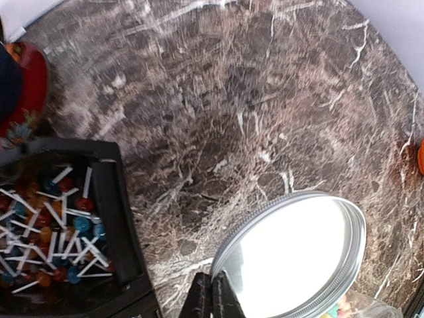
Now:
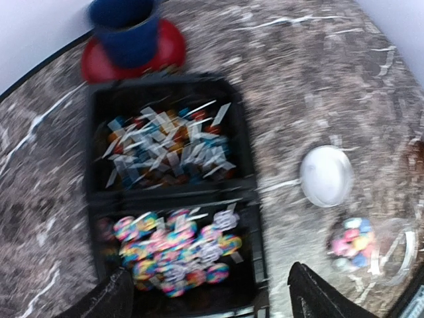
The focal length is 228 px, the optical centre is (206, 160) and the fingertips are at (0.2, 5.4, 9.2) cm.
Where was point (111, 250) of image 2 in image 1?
out of view
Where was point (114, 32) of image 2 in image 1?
out of view
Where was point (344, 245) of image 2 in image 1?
out of view
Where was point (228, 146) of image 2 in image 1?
[103, 228]
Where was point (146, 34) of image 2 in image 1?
out of view
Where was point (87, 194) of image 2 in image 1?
out of view
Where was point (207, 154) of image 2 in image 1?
[77, 245]
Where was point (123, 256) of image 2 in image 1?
out of view
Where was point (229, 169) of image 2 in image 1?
[107, 265]
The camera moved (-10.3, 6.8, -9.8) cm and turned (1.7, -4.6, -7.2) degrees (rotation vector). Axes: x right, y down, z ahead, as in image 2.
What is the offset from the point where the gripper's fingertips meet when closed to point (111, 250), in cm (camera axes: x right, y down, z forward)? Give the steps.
Match in image 1: out of view, so can't triangulate
Estimated depth ≈ 20.8 cm
Right of the camera ≈ -9.8 cm
Down from the camera ≈ 9.3 cm
From the fingertips = (right, down, depth) - fingertips = (-9.8, 9.3, 20.8) - (0.2, 5.4, 9.2) = (-10.0, 3.9, 11.6) cm
If I closed now, would that point be between the fingertips? no
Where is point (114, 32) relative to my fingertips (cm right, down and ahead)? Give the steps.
Match in image 1: out of view, so can't triangulate
Estimated depth ≈ 20.4 cm
Right of the camera ≈ -9.9 cm
Down from the camera ≈ -13.7 cm
From the fingertips = (right, down, depth) - fingertips = (-9.9, -13.7, 20.4) - (0.2, 5.4, 9.2) = (-10.1, -19.1, 11.2) cm
If I closed now, would that point be between the fingertips? no
